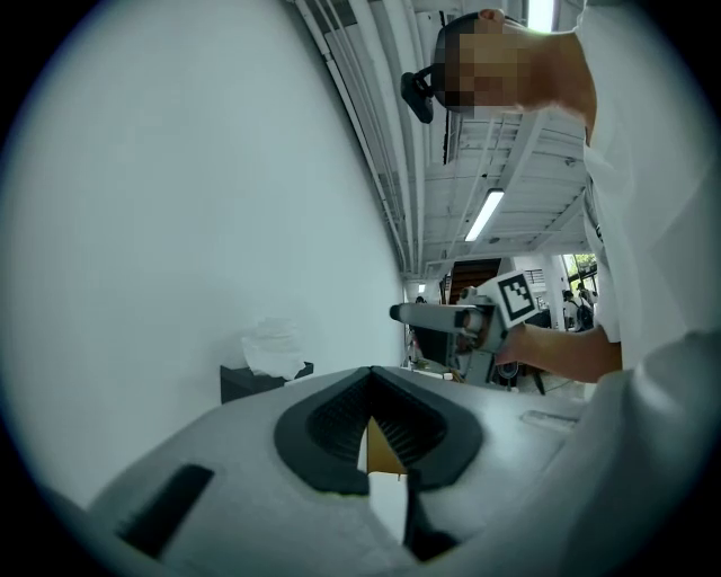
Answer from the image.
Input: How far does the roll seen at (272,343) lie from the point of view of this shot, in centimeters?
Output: 27.8 cm.
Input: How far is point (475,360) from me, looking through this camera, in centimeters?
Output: 17.8 cm.
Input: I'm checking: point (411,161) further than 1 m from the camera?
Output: Yes.
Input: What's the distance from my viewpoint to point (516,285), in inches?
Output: 6.8 in.
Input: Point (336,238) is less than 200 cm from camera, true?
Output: Yes.
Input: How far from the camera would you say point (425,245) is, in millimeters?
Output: 3458 mm.
